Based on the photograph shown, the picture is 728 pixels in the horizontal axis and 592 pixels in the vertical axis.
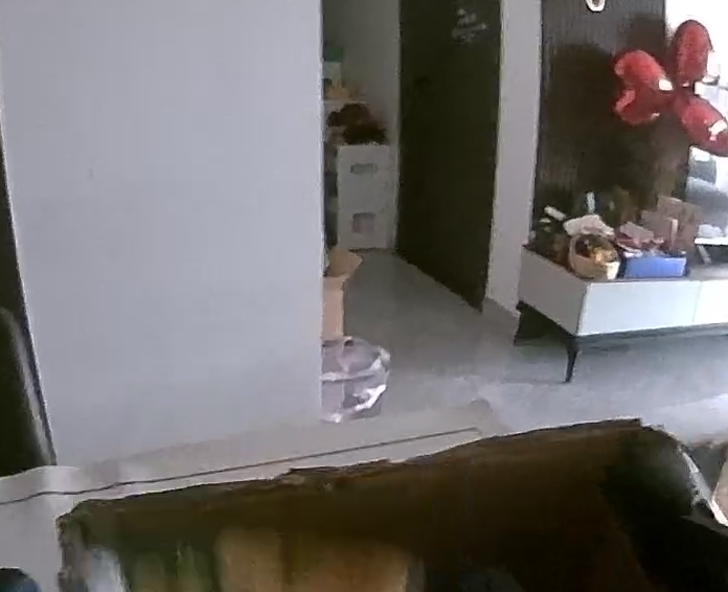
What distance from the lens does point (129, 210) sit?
1127 millimetres

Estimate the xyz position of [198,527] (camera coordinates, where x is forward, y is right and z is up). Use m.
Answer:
(0.192, -0.052, -0.074)

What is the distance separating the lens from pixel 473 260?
9.295 feet

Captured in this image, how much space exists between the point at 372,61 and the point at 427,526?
3.592 metres

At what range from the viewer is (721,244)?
2708 mm

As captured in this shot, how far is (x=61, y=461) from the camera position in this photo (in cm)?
122.3

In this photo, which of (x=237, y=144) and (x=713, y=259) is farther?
(x=713, y=259)

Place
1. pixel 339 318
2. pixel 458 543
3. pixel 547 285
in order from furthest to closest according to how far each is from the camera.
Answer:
1. pixel 547 285
2. pixel 339 318
3. pixel 458 543

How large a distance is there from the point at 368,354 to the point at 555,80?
1.305m

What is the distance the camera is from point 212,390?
1.324 metres

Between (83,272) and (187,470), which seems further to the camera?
(83,272)

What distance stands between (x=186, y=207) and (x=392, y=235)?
2.429 m

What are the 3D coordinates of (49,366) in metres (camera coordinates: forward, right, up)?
(1.153, -0.614, -0.127)

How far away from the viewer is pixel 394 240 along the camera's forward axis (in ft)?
11.663

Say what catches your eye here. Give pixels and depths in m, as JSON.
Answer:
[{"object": "torn brown cardboard box", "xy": [347, 522], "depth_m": 0.212}]

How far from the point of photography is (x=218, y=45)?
43.01 inches

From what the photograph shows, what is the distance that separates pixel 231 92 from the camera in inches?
44.56

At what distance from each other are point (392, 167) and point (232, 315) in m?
2.293
